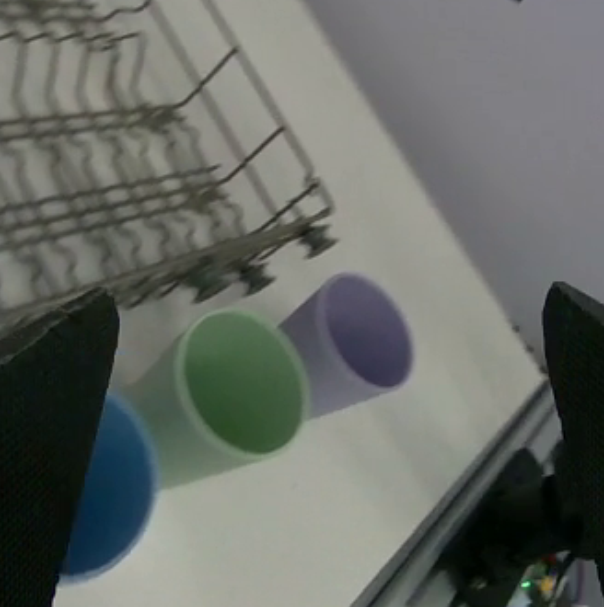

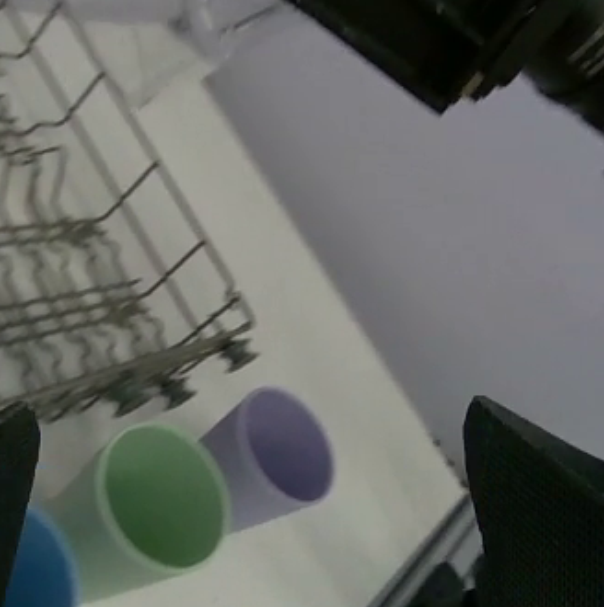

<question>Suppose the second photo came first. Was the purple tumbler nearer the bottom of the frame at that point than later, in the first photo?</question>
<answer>yes</answer>
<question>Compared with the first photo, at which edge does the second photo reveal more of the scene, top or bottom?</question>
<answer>top</answer>
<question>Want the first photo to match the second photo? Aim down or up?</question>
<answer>up</answer>
